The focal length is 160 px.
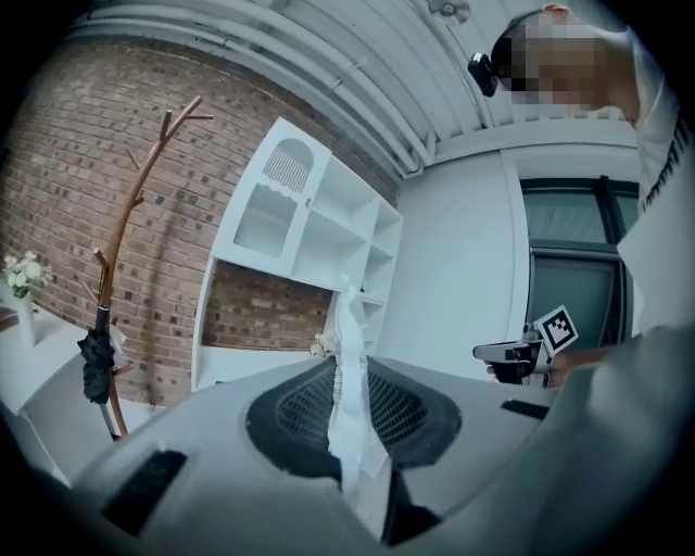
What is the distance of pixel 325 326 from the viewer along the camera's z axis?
104.7cm

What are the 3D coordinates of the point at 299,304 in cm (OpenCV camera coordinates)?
(-30.7, 17.7, 101.3)

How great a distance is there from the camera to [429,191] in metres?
1.403

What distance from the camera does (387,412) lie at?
7.2cm

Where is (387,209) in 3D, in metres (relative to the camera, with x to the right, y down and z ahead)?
(0.270, -0.464, 1.055)

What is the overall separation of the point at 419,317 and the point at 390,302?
0.294 meters

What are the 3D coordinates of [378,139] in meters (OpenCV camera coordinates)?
(0.262, -1.167, 1.139)

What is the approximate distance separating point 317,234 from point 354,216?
0.299 metres

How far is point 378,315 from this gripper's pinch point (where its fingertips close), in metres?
1.017

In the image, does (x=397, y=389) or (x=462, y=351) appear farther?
(x=462, y=351)

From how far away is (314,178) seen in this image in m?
0.657

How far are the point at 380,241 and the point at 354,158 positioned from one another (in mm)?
770

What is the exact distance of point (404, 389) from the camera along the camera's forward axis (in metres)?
0.063

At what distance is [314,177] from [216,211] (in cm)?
52.4

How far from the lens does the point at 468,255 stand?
3.407 feet

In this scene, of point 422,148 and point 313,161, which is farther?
point 422,148

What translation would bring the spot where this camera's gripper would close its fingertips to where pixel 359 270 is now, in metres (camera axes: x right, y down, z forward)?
(0.062, -0.087, 0.808)

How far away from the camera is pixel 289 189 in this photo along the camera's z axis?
1.939ft

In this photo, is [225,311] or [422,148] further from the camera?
[422,148]

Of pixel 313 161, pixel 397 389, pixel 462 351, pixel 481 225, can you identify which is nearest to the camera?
pixel 397 389

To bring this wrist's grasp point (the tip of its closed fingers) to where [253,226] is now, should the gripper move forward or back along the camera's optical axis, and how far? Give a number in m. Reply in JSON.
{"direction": "forward", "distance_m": 0.423}

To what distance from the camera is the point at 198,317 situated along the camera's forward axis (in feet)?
1.412

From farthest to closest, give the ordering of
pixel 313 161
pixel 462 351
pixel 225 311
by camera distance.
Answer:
pixel 462 351
pixel 225 311
pixel 313 161

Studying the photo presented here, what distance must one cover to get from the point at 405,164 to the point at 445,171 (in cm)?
45.7

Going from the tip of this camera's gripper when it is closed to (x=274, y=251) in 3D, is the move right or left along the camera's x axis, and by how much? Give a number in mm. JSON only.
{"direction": "left", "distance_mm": 288}

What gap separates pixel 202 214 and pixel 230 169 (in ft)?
0.931

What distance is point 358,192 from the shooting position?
96.6 cm
